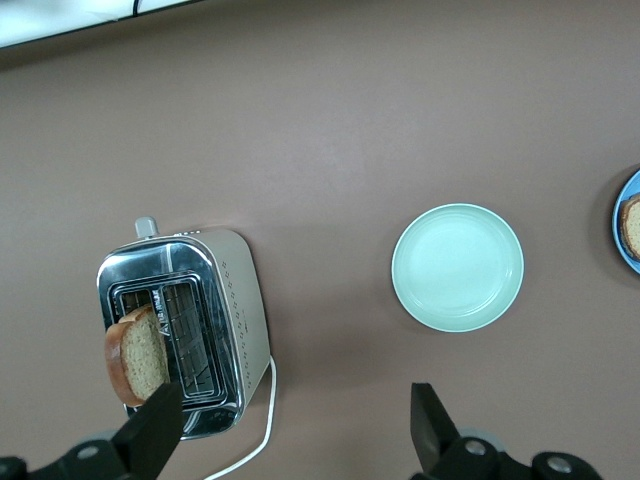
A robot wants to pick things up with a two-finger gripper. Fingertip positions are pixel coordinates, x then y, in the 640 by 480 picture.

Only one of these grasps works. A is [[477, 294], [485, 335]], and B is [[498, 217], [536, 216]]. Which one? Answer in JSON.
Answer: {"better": "A", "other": "finger_hits_object"}

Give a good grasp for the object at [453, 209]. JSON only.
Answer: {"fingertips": [[418, 326], [432, 303]]}

